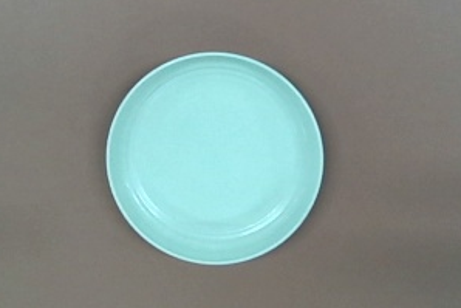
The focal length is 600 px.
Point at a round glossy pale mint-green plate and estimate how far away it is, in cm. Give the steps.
Location: (215, 144)
Endpoints: (107, 158), (322, 158)
Span in pixels = 322 - 107 = 215 px
Real span ≈ 19.7 cm
Depth = focal length · real span / span in pixels = 600 · 19.7 / 215 = 55.0 cm
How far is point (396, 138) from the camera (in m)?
0.56
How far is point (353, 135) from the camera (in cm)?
56.4
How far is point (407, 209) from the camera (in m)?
0.57
